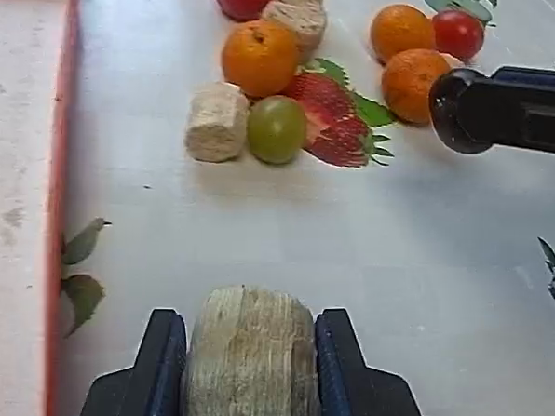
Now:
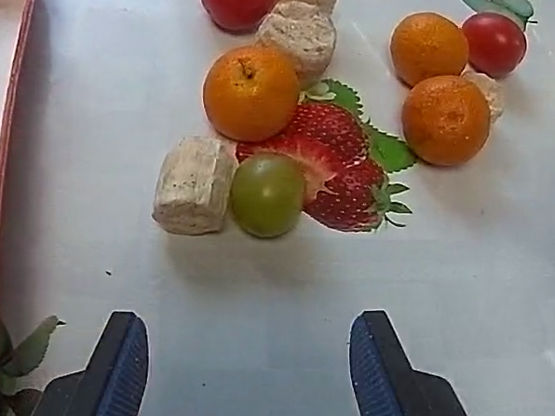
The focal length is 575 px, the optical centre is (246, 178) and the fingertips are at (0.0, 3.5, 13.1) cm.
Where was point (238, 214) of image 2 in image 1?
[253, 145]
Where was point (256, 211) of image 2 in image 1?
[268, 142]
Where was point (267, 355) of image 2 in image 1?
[281, 252]
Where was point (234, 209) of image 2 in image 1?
[250, 140]
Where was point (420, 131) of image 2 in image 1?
[397, 91]
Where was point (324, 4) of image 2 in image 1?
out of view
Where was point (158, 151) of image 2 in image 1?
[185, 98]
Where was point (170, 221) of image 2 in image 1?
[199, 145]
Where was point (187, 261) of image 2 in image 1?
[212, 181]
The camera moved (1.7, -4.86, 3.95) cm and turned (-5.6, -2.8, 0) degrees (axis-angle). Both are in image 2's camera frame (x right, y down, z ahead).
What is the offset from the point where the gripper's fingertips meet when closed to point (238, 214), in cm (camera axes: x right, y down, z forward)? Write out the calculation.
In image 1: (253, 145)
Lens distortion: small
Corrected for the turn = (253, 145) rotated by (5.6, 2.8, 0) degrees = (281, 88)
Shift in y = 88 - 214 = -126 px
Pixels from centre = 88 - 178 = -90 px
Depth = (focal length * move down - pixels from centre * move ahead) / shift = (575 * (-4.86) - (-90) * 3.95) / (-126) = (-2794.5 - (-355.5)) / (-126) = -2439 / (-126) = 19.4 cm
Right of the camera = (x - centre x) * depth / focal length = (238 - 246) * 19.4 / 575 = -0.3 cm
Down from the camera = (y - centre y) * depth / focal length = (214 - 178) * 19.4 / 575 = 1.2 cm
Offset = (right, down, depth) - fingertips = (-0.3, 1.2, 19.4) - (0.0, 3.5, 13.1) = (-0.3, -2.3, 6.3) cm
Is that point where the fingertips would close? no
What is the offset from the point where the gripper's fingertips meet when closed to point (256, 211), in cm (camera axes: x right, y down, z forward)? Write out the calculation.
In image 1: (268, 142)
Lens distortion: small
Corrected for the turn = (268, 142) rotated by (5.6, 2.8, 0) degrees = (297, 85)
Shift in y = 85 - 211 = -126 px
Pixels from centre = 85 - 178 = -93 px
Depth = (focal length * move down - pixels from centre * move ahead) / shift = (575 * (-4.86) - (-93) * 3.95) / (-126) = (-2794.5 - (-367.35)) / (-126) = -2427.15 / (-126) = 19.3 cm
Right of the camera = (x - centre x) * depth / focal length = (256 - 246) * 19.3 / 575 = 0.3 cm
Down from the camera = (y - centre y) * depth / focal length = (211 - 178) * 19.3 / 575 = 1.1 cm
Offset = (right, down, depth) - fingertips = (0.3, 1.1, 19.3) - (0.0, 3.5, 13.1) = (0.3, -2.4, 6.2) cm
Is that point where the fingertips would close? no
